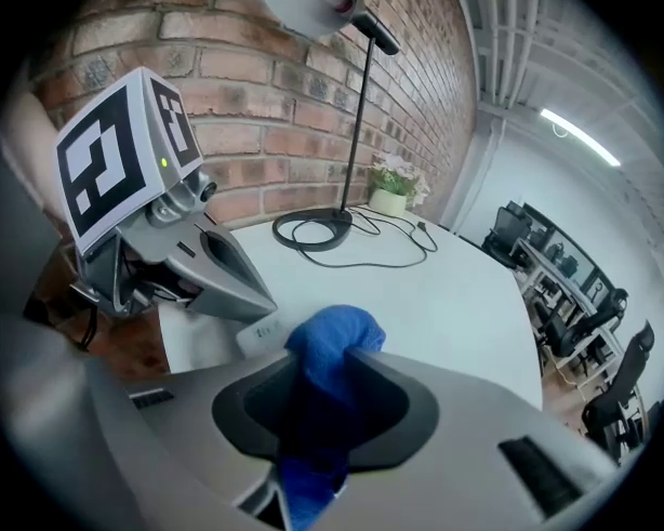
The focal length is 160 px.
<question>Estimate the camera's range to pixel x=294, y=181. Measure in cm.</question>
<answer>~33.1 cm</answer>
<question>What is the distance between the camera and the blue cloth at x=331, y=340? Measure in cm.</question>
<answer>~9.6 cm</answer>
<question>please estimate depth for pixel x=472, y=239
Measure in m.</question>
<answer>~2.658 m</answer>
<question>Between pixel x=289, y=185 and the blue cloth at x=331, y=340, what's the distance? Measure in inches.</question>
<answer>~13.2 in</answer>
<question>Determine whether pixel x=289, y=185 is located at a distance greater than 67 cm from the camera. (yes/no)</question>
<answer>no</answer>
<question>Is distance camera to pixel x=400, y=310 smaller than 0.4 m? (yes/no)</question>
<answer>yes</answer>
